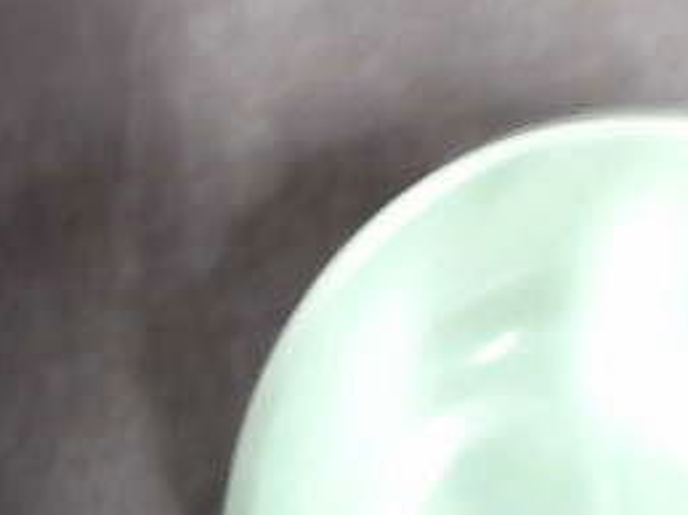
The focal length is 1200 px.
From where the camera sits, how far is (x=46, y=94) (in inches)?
8.68

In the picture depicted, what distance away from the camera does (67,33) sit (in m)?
0.225

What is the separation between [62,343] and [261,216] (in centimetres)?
4.4

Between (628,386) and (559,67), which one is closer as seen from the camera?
(628,386)

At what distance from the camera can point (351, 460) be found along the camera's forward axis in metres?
0.201

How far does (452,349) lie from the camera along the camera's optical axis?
0.207 metres

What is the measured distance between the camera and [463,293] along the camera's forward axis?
0.198m

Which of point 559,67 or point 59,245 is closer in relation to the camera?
point 59,245

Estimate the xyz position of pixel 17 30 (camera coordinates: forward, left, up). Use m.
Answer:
(0.223, 0.059, 0.041)

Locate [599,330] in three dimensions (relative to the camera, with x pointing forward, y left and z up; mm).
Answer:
(216, -46, -13)

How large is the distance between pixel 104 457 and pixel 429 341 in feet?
0.194

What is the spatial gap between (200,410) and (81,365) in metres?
0.022

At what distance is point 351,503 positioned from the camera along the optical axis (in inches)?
8.01

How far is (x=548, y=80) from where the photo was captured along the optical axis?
0.248 meters

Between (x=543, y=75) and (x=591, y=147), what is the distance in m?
0.069

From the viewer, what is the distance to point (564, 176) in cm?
18.6

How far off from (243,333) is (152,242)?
0.90 inches

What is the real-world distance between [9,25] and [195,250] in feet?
0.173

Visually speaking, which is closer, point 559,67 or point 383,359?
point 383,359

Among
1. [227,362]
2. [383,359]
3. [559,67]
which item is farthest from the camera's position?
[559,67]

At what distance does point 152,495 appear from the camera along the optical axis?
20.5 cm

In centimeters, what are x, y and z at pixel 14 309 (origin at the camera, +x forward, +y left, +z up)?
(20.8, 5.7, -0.9)

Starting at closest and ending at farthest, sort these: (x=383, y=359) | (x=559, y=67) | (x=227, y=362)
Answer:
(x=383, y=359)
(x=227, y=362)
(x=559, y=67)
